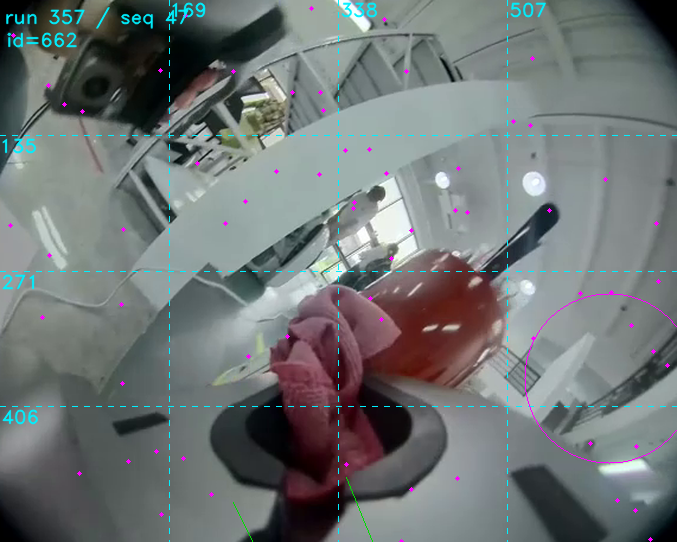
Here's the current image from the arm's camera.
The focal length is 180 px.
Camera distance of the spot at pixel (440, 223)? 539.0cm.
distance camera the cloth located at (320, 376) 7.8cm.
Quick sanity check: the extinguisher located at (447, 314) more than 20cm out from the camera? No.
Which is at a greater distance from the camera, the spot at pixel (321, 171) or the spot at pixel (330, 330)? The spot at pixel (321, 171).
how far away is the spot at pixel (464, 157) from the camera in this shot 357.9cm.
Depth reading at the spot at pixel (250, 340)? 48.6cm.
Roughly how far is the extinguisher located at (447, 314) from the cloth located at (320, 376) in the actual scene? 8.9cm.
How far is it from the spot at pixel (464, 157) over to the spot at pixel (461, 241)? 257.6cm.
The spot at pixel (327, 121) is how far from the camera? 44.4cm.
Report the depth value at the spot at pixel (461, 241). 506.3cm.
